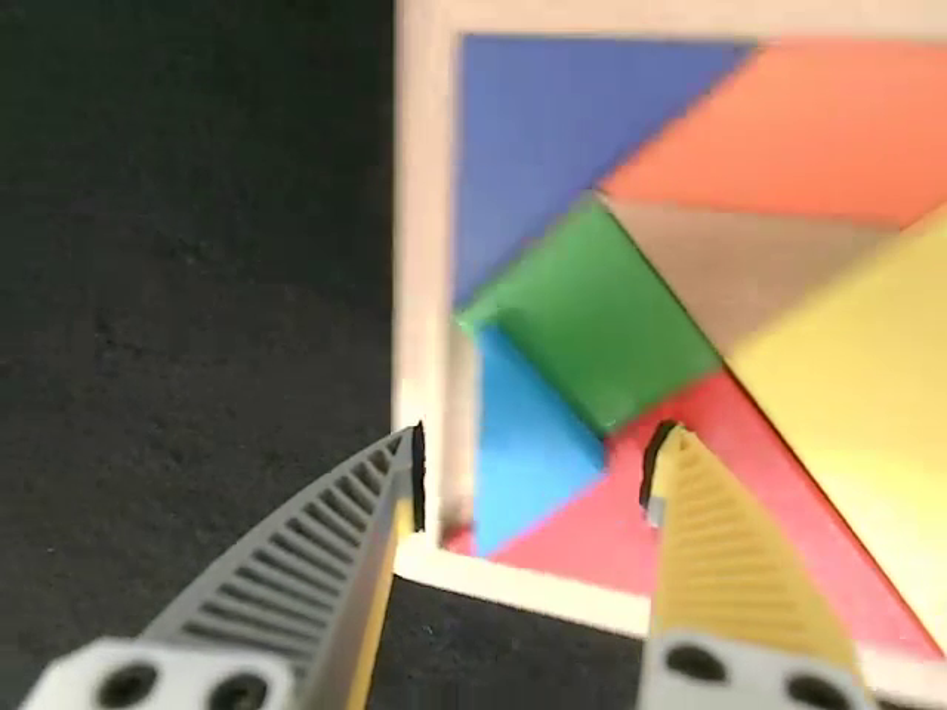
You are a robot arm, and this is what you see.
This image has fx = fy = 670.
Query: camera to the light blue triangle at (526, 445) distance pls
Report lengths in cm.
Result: About 14.1 cm from the camera.
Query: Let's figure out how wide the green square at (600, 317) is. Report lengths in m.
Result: Around 0.040 m, I'd say.
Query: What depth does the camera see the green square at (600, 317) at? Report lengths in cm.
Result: Estimated at 13.3 cm.
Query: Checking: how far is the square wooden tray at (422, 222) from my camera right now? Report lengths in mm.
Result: Maybe 139 mm.
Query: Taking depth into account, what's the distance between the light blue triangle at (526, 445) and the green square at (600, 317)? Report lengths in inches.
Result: Roughly 1.2 in in a straight line.
